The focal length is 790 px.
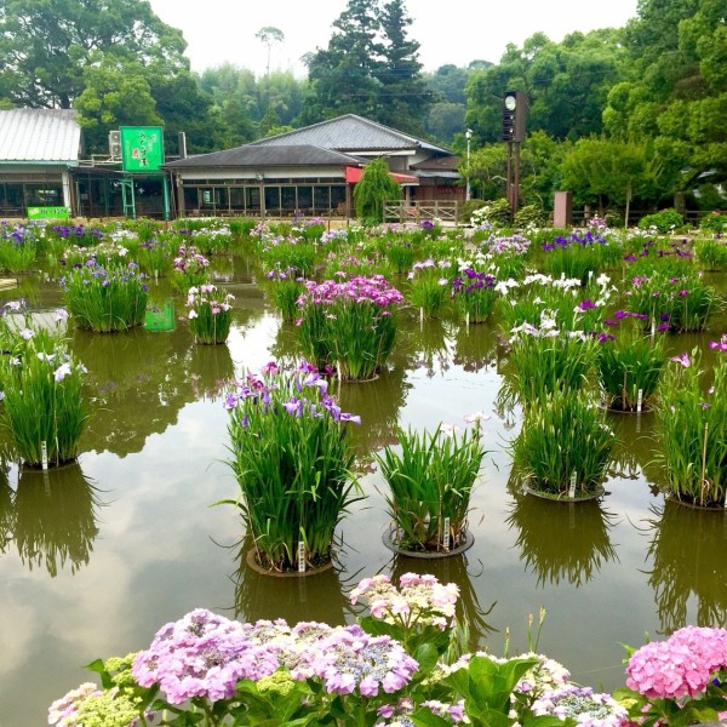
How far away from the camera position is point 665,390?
4914 millimetres

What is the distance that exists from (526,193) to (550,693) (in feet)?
102

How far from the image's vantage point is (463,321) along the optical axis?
9.71m

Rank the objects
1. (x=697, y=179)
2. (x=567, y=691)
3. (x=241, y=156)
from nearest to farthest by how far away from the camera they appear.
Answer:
(x=567, y=691), (x=697, y=179), (x=241, y=156)

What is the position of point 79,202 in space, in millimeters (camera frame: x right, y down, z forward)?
(-13466, -7609, 37375)

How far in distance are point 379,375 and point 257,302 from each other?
5333mm

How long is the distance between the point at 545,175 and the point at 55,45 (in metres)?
30.9

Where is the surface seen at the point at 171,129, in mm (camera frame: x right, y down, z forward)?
(-10692, -13053, 43906)

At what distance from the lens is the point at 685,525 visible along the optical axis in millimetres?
3904

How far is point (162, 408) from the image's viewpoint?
6094 mm

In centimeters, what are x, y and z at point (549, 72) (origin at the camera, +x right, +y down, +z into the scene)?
(909, -1425, 3856)

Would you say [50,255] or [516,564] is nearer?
[516,564]

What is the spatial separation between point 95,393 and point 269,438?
3.60m

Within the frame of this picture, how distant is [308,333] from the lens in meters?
6.83

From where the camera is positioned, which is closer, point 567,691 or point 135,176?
point 567,691

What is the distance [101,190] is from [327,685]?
39966 millimetres

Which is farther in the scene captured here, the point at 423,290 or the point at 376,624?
the point at 423,290

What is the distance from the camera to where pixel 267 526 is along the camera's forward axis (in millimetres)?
3410

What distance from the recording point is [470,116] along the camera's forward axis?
41344 millimetres

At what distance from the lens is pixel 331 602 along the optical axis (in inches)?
129

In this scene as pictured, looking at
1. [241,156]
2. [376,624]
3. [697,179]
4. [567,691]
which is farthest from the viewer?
[241,156]

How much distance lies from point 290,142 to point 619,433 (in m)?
37.4

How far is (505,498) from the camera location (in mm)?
4297
